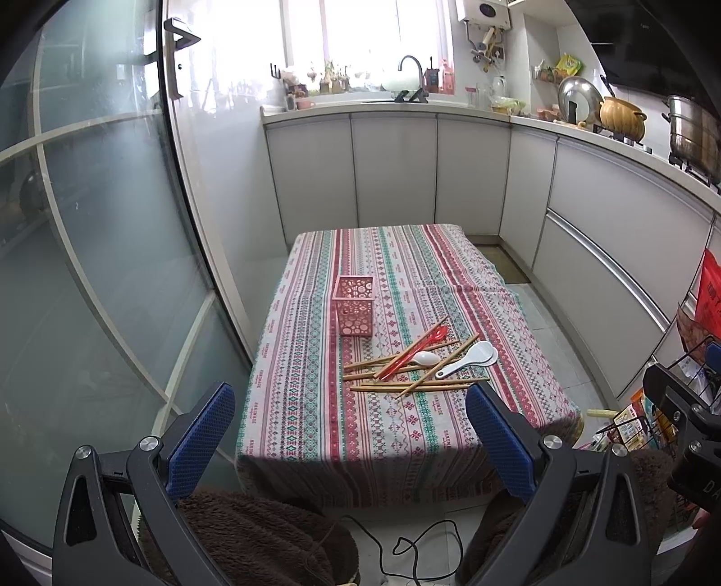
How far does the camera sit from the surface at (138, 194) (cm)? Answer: 27.9 centimeters
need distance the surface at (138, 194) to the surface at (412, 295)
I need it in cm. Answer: 60.2 centimeters
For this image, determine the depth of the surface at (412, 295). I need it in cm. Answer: 66.1 centimeters
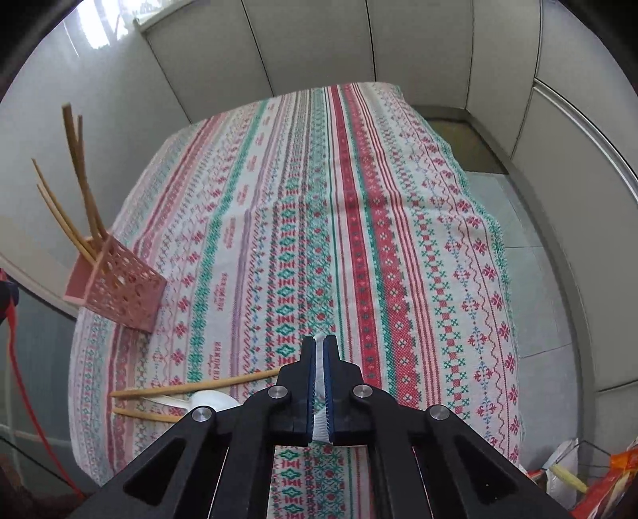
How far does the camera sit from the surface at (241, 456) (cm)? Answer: 4.9 centimeters
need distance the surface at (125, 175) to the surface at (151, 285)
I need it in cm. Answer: 62.1 centimeters
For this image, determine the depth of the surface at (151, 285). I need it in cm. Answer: 23.1 centimeters
